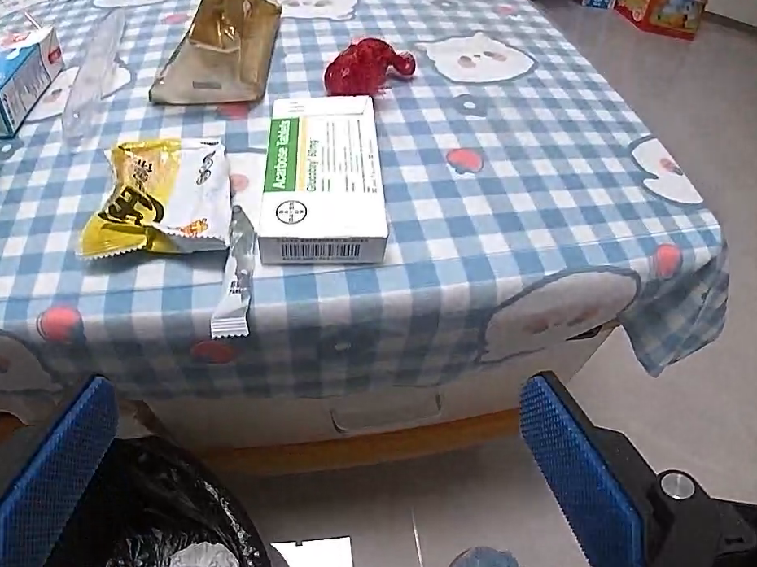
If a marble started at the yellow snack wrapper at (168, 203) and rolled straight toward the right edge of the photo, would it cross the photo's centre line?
yes
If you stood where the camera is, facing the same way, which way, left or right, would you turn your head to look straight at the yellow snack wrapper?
left
